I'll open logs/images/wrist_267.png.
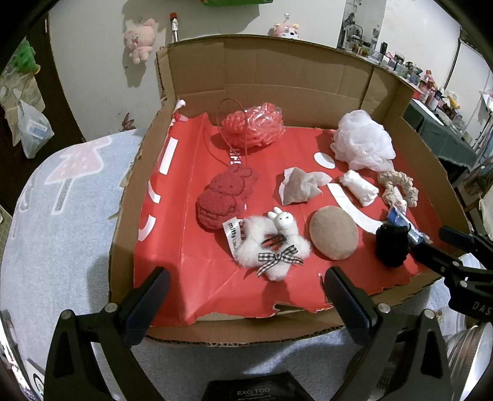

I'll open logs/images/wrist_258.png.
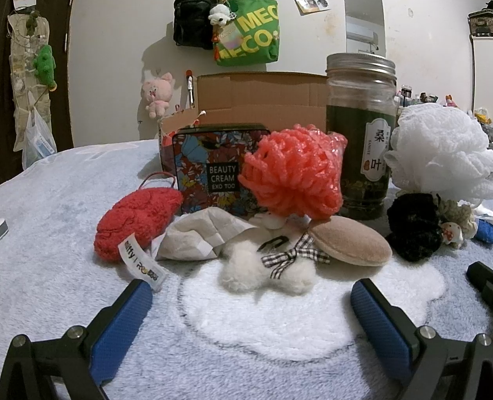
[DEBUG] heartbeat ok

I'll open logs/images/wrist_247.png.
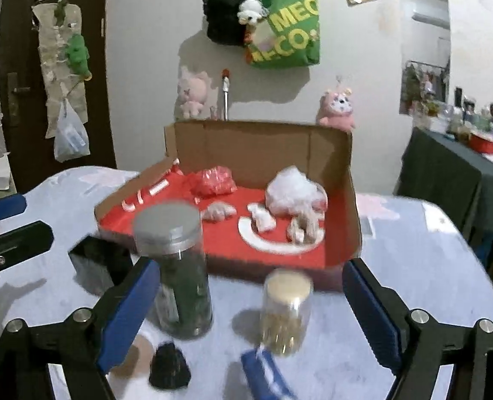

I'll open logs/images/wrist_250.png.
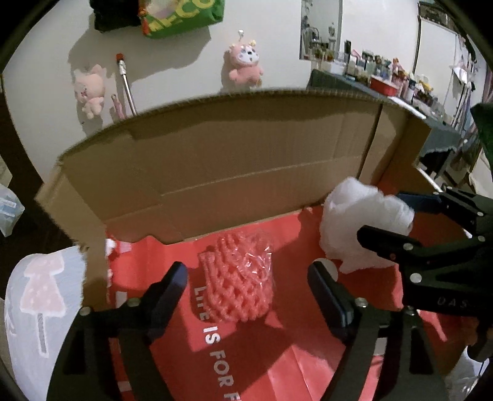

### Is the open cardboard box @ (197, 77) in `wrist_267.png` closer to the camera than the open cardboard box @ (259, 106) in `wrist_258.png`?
Yes

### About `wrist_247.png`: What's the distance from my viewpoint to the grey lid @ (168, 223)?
~192 mm

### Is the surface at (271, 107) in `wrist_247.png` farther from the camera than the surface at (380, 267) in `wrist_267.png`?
Yes

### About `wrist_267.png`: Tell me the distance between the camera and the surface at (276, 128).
~212 mm

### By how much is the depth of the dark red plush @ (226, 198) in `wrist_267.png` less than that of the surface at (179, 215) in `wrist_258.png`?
25 mm

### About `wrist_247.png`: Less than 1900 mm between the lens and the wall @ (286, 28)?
Yes

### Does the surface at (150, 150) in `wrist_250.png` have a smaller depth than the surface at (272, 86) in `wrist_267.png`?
Yes

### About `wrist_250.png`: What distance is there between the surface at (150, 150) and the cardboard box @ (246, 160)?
~74 mm

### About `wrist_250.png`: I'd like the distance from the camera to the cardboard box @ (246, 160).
~147 mm

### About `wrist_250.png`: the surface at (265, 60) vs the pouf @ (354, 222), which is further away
The surface at (265, 60)

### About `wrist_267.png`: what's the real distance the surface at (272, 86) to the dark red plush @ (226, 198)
~172 mm

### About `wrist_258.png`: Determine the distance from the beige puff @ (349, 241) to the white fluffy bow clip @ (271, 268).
~49 mm

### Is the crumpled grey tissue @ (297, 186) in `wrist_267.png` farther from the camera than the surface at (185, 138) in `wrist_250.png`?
Yes

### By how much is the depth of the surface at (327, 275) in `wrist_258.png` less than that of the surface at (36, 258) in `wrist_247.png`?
208 mm

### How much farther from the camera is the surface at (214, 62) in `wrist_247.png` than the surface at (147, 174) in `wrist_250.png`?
1099 mm

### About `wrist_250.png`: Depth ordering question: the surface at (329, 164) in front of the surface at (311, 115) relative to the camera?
No

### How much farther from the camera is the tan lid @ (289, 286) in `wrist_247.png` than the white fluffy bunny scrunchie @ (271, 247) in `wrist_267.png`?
50 mm

